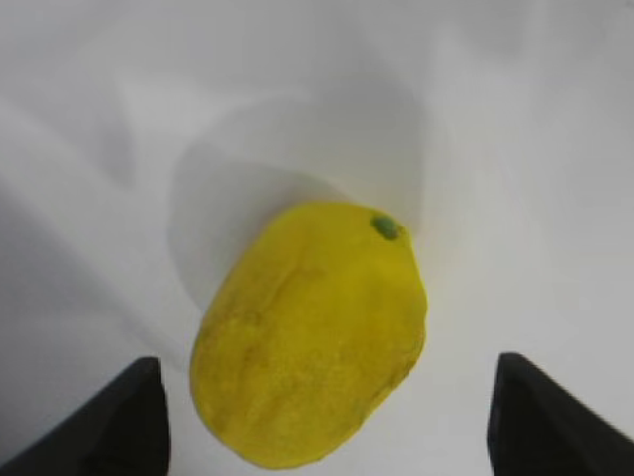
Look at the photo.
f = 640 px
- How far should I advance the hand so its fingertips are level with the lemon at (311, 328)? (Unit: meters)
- 0.010 m.
